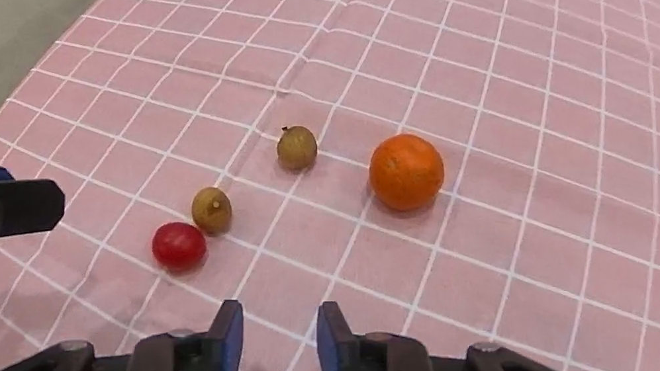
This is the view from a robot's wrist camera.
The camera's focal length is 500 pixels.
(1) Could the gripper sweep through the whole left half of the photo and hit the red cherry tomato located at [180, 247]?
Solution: yes
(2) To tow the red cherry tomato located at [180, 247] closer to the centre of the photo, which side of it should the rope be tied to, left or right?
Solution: right
